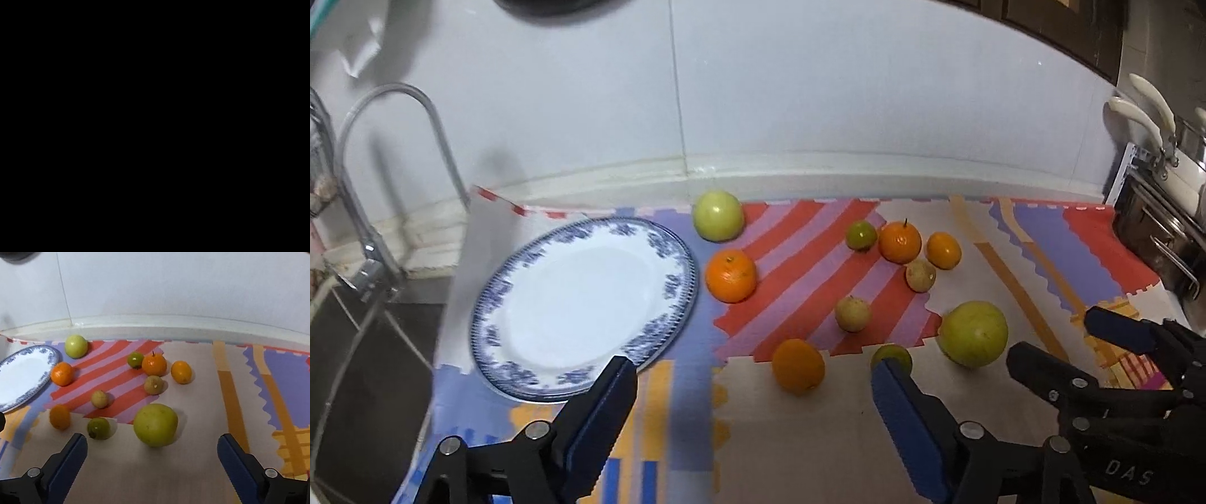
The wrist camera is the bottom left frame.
### what is distance between point <254, 336> and the small green lime at <99, 428>
Use millimeters.
328

### Which object has the greater depth, point <104, 334> or point <67, 497>?
point <104, 334>

### From the camera, how far is point <60, 396>, in millimeters?
267

### What distance is the large green fruit at <156, 425> from the camera at, in millimeters?
179

### Find the distance between point <51, 438> and point <104, 334>. Use millimeters.
236

### Estimate depth: the small green lime at <99, 428>. Use millimeters.
199

### point <254, 336> vs point <51, 438>, which is further away
point <254, 336>

